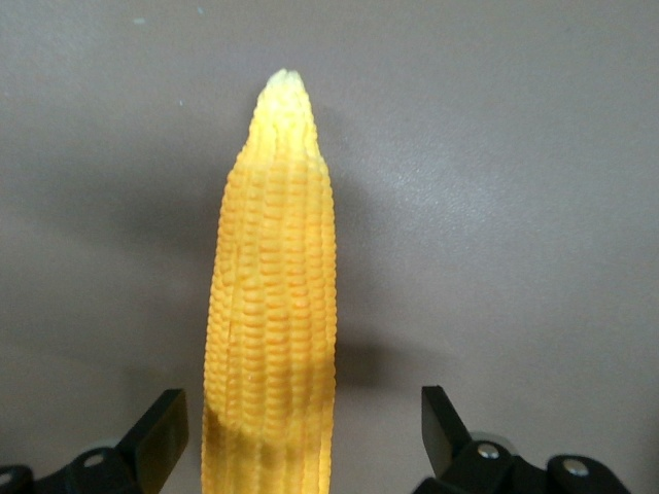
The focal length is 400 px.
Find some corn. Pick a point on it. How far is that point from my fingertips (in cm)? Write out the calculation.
Where the fingertips would meet: pixel (305, 393), depth: about 16.4 cm
Corn: pixel (269, 365), depth: about 12.5 cm
Forward = object depth - fingertip depth = 12.5 - 16.4 = -3.9 cm
Right of the fingertips: about -0.9 cm
Down from the fingertips: about -2.3 cm
Total distance = sqrt(forward^2 + right^2 + down^2) = sqrt((-3.9)^2 + (-0.9)^2 + (-2.3)^2) = 4.6 cm
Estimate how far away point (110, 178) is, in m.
0.155
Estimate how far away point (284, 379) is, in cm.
12.6
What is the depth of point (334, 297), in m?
0.140
